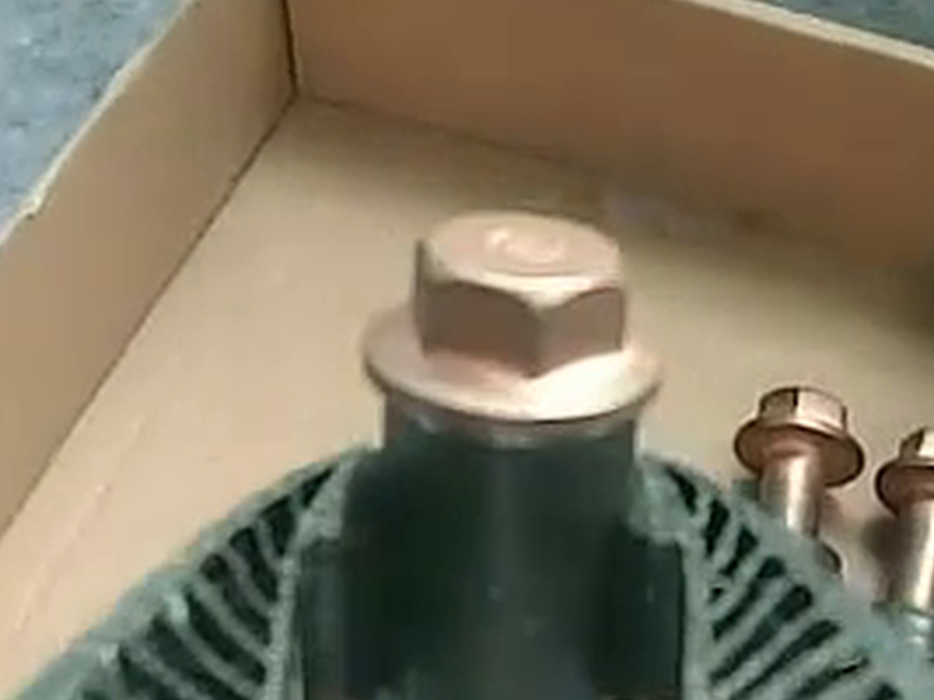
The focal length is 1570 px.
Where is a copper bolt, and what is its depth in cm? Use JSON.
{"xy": [799, 446], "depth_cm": 24.5}
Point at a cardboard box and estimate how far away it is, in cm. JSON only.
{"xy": [879, 218], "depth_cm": 27.9}
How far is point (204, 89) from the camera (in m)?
0.27
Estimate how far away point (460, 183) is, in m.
0.29
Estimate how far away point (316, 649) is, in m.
0.11
